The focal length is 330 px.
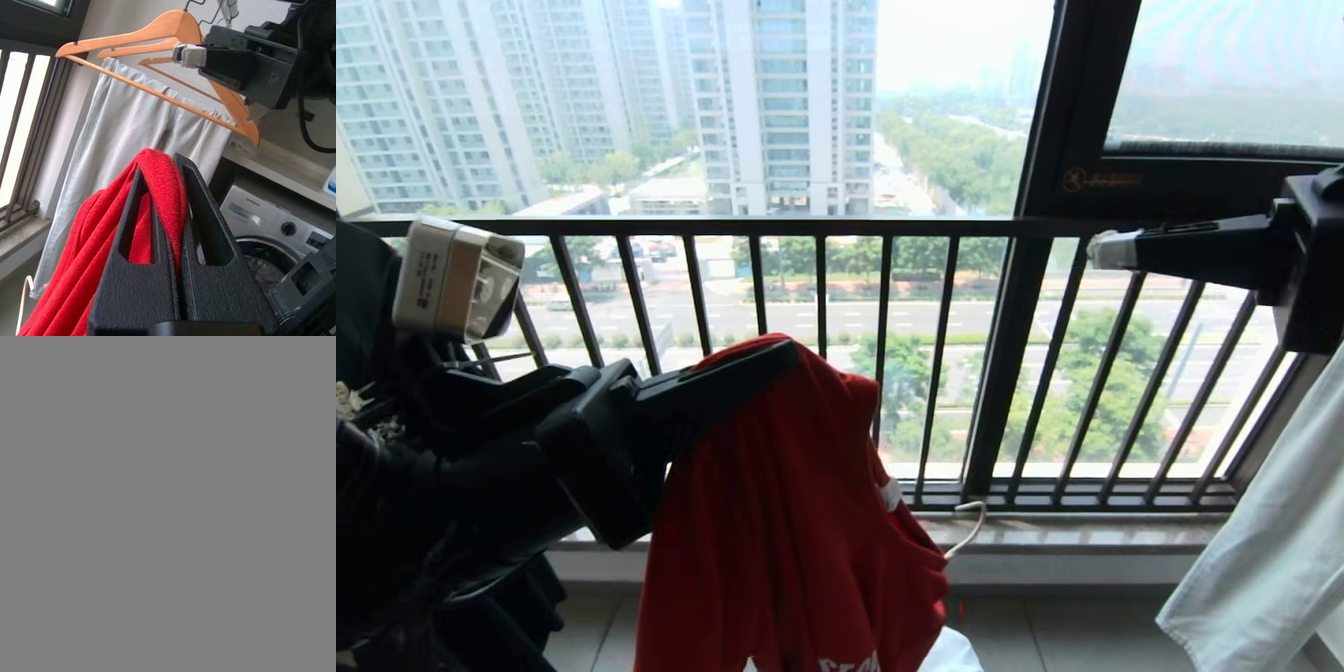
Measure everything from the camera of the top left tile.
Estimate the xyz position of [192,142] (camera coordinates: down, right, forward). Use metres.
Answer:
(-0.062, 0.056, 0.826)

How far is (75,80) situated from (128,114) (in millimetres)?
674

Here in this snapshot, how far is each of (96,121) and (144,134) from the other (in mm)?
142

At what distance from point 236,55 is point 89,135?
0.658m

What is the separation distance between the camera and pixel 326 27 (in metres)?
0.322

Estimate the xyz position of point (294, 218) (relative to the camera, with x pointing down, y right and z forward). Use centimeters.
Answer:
(22.0, 53.5, 147.3)

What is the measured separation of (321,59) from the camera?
336mm

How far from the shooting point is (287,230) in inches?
58.59

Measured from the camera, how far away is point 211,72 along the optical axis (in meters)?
0.314

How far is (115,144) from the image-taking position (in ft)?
2.941

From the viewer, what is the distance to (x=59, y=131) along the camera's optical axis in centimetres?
150.2

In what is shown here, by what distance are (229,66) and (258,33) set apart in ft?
0.155

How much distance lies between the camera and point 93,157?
90.7 cm

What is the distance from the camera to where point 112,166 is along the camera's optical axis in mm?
901

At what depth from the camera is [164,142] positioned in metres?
0.851

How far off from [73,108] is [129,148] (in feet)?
2.259

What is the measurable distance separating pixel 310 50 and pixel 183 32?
12.43 inches

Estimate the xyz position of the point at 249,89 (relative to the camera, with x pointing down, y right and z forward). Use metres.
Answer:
(-0.075, 0.077, 0.332)
